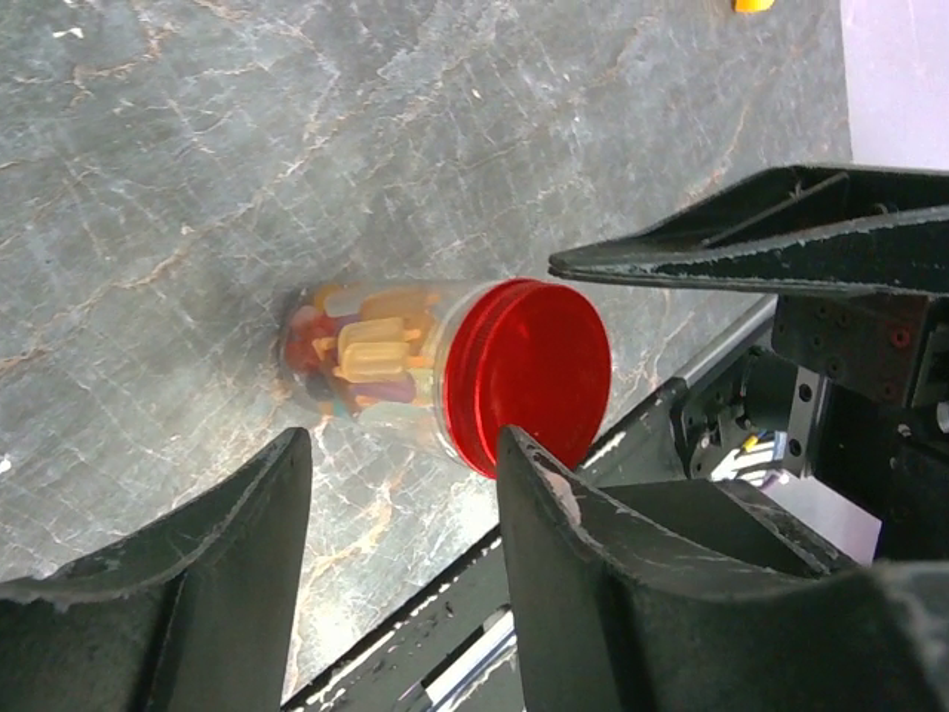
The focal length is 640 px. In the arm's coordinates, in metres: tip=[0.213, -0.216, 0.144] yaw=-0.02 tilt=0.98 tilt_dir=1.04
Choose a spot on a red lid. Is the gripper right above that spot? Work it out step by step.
Red lid: at (527, 377)
Going straight down, the gripper lands at: (208, 386)
Offset right in the picture ≈ 0.053 m
Offset up in the picture ≈ 0.010 m
Picture right, in the arm's axes = (cos(yaw), sin(yaw)) = (cos(-0.02), sin(-0.02)) = (1.000, -0.020)
Picture up, in the arm's axes = (-sin(yaw), cos(yaw)) = (0.020, 1.000)
Move = offset right × picture right + offset up × picture up = 0.053 × (1.000, -0.020) + 0.010 × (0.020, 1.000) = (0.053, 0.009) m
Goal = tip + move = (0.213, -0.216) + (0.053, 0.009) = (0.266, -0.207) m
Length of the move = √(0.053² + 0.009²) = 0.054 m
Lined up (within 0.02 m)? 0.054 ≥ 0.02, so no
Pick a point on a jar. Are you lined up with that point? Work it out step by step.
Jar: at (439, 362)
Going straight down, the gripper lands at: (208, 386)
Offset right in the picture ≈ 0.031 m
Offset up in the picture ≈ 0.015 m
Picture right, in the arm's axes = (cos(yaw), sin(yaw)) = (cos(-0.02), sin(-0.02)) = (1.000, -0.020)
Picture up, in the arm's axes = (-sin(yaw), cos(yaw)) = (0.020, 1.000)
Move = offset right × picture right + offset up × picture up = 0.031 × (1.000, -0.020) + 0.015 × (0.020, 1.000) = (0.031, 0.014) m
Goal = tip + move = (0.213, -0.216) + (0.031, 0.014) = (0.244, -0.202) m
Length of the move = √(0.031² + 0.014²) = 0.034 m
Lined up (within 0.02 m)? 0.034 ≥ 0.02, so no
